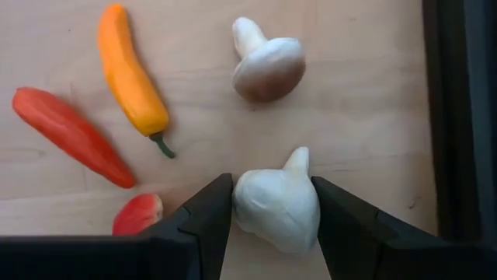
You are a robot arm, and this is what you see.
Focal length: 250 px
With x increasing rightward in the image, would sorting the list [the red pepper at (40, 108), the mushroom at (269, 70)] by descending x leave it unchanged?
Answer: no
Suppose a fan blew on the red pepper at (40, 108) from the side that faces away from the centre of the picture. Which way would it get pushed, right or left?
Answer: right
